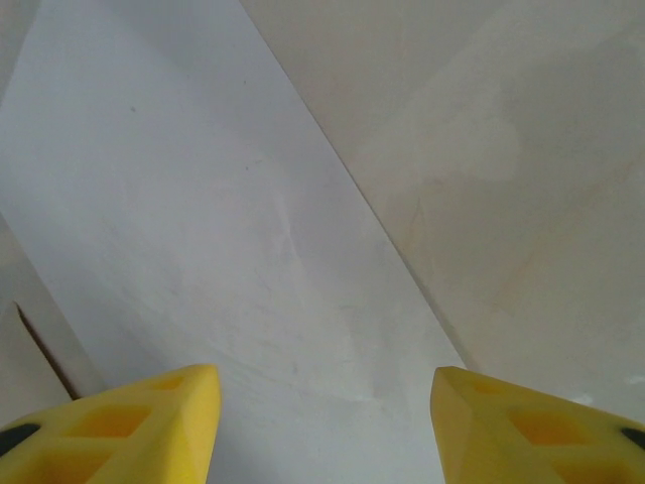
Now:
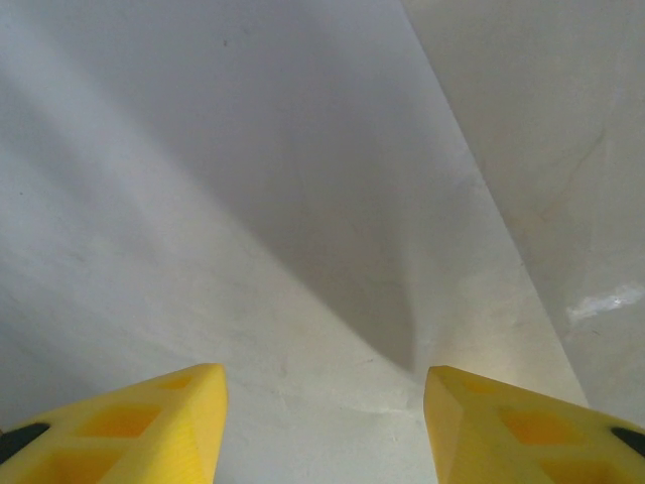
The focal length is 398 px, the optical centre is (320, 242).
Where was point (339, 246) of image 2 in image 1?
[316, 283]
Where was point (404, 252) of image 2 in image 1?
[352, 286]
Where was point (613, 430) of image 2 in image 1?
on the gripper
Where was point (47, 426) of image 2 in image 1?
on the gripper
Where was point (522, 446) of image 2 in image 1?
on the gripper
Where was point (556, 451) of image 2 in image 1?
on the gripper
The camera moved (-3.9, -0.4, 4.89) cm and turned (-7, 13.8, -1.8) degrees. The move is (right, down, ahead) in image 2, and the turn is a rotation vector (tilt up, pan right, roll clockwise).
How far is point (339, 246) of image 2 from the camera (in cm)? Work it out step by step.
In image 1: (316, 283)
Lens distortion: small
With the camera's turn undone = (316, 283) rotated by (7, -13.8, 1.8) degrees = (218, 233)
Shift in x = 218 − 339 = -121 px
Pixels from centre = 218 − 320 = -102 px
Depth = (focal length × move right − pixels from centre × move ahead) / shift = (398 × (-3.9) − (-102) × 4.89) / (-121) = (-1552.2 − (-498.78)) / (-121) = -1053.42 / (-121) = 8.7 cm
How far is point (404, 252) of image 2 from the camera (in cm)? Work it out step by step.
In image 1: (352, 286)
Lens distortion: small
With the camera's turn undone = (352, 286) rotated by (7, -13.8, 1.8) degrees = (255, 237)
Shift in x = 255 − 404 = -149 px
Pixels from centre = 255 − 320 = -65 px
Depth = (focal length × move right − pixels from centre × move ahead) / shift = (398 × (-3.9) − (-65) × 4.89) / (-149) = (-1552.2 − (-317.85)) / (-149) = -1234.35 / (-149) = 8.3 cm
